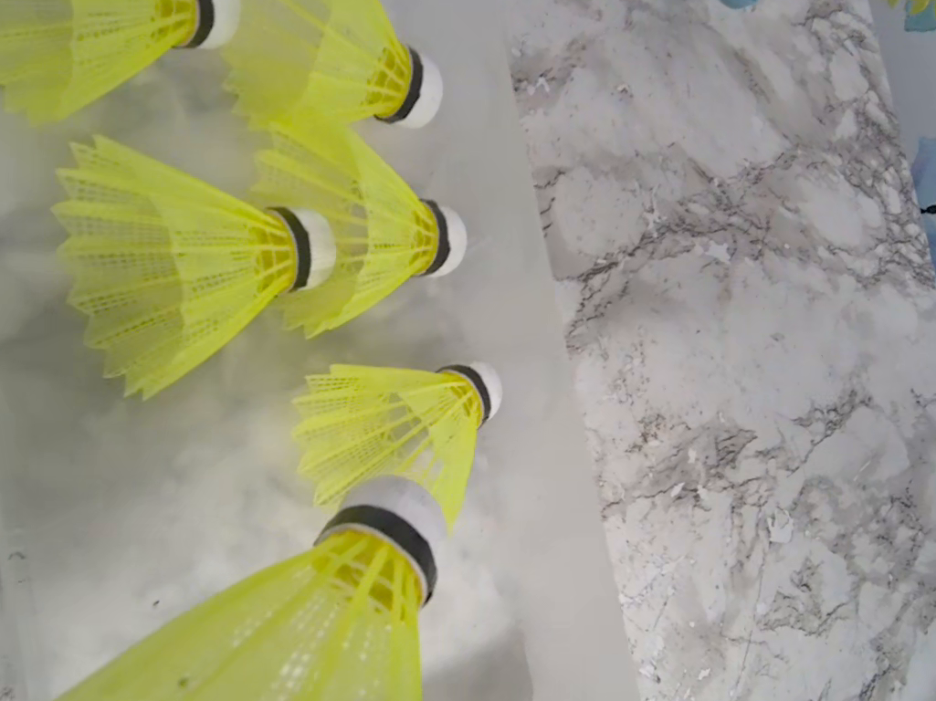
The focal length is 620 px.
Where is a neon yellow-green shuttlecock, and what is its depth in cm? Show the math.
Position in the image: (178, 259)
Edge pixels: (134, 392), (208, 184)
Apparent size = √((208 - 134)² + (392 - 184)²) = 221 px
Physical size ≈ 5.9 cm
Distance = focal length × physical size / apparent size = 620 × 5.9 / 221 = 16.6 cm
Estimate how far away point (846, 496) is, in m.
0.39
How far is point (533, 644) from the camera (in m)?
0.25
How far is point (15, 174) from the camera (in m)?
0.18
